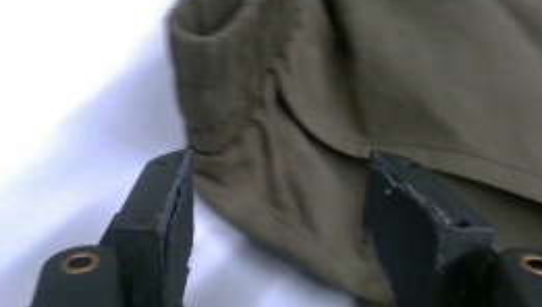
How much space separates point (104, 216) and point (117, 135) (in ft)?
0.100

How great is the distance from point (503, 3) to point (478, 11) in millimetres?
35

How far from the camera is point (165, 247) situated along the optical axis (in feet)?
0.239

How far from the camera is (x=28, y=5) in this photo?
17.5 cm

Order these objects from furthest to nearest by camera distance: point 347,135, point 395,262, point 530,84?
point 347,135
point 530,84
point 395,262

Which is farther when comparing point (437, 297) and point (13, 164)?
point (13, 164)

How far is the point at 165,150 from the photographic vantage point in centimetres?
15.2

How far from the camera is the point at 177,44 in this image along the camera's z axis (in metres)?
0.101

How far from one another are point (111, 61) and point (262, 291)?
0.102 m

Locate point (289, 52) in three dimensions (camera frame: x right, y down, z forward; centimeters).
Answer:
(0.7, -3.8, 17.2)

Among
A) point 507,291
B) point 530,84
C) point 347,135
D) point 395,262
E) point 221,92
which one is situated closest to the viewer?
point 507,291

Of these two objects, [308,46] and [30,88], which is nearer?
[30,88]

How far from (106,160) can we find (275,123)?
0.059m

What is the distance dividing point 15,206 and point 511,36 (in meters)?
0.164

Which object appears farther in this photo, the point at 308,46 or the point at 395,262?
the point at 308,46

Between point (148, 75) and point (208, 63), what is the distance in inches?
2.85

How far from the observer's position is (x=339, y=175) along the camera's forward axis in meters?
0.152

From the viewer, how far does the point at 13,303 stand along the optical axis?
0.378 feet

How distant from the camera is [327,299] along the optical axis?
138mm

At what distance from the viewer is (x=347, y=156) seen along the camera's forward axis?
0.516 ft

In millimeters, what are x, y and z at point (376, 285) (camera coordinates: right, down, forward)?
(30, 38, 130)

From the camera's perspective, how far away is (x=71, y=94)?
156 millimetres

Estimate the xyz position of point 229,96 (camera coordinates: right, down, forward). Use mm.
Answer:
(-12, -16, 128)
